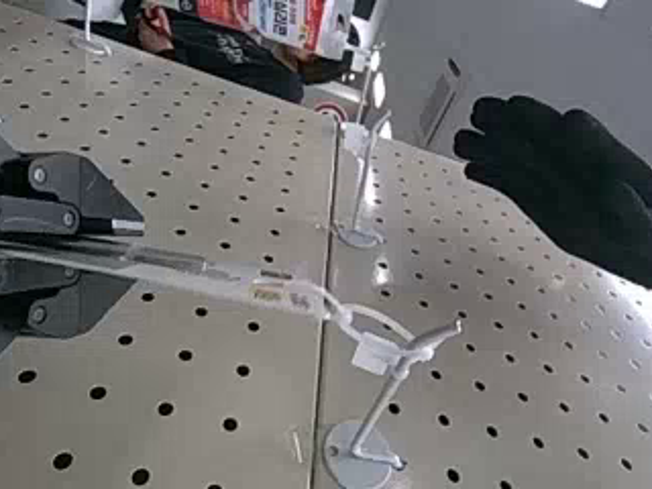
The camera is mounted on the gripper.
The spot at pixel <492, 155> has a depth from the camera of 12 inches.
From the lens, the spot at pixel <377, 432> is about 9 inches away.
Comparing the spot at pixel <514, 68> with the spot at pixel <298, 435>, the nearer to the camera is the spot at pixel <298, 435>.
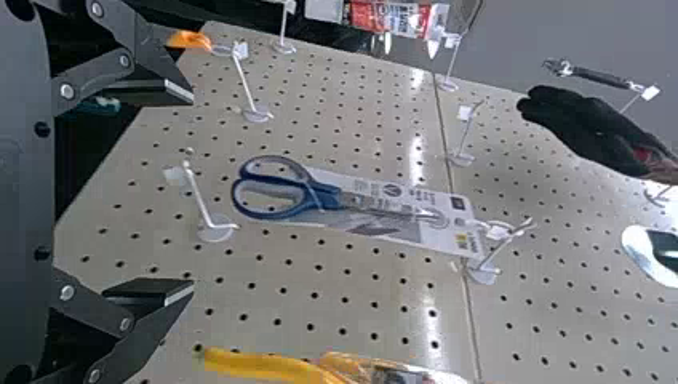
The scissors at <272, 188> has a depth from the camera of 11 inches.
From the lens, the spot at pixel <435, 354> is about 12 inches away.
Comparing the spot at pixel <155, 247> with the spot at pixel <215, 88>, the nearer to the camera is the spot at pixel <155, 247>.
